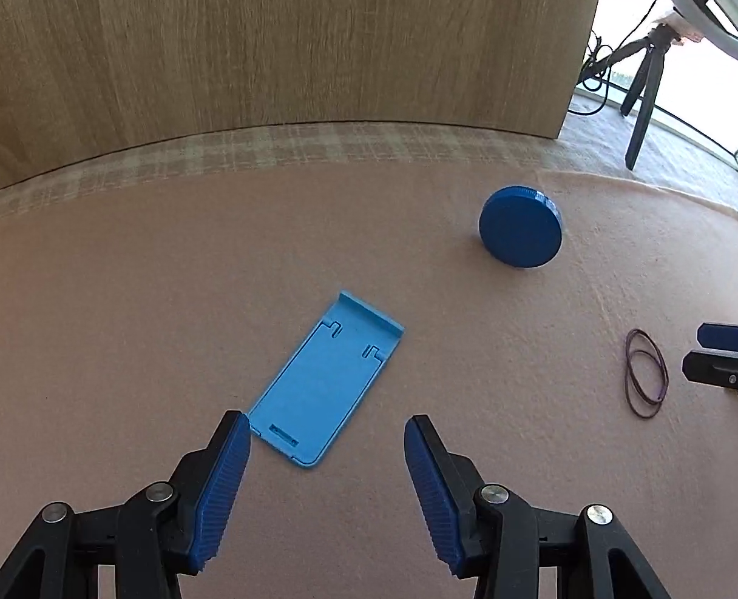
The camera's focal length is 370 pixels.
Quick sanity check: the light-blue phone stand at (329, 386) more than 11 centimetres out from the camera? (Y/N)
Answer:
Y
Pixel (588, 243) and pixel (139, 370): which one is nearer to the camera?
Answer:
Pixel (139, 370)
Tell me the distance from the viewpoint to the blue round lid at (521, 234).
Answer:
~19.8 centimetres
Tell me whether pixel (228, 446) is closer to the camera than the pink felt mat at (144, 285). (Y/N)
Answer:
Y
How much distance separates the camera from the light wooden board at (253, 30)?
Answer:
~18.9 centimetres
How far away does pixel (54, 154) sit from the point where this was shot?
Answer:
~19.4 centimetres
How far back from the lens is pixel (534, 257)?
Answer:
~20.6 centimetres
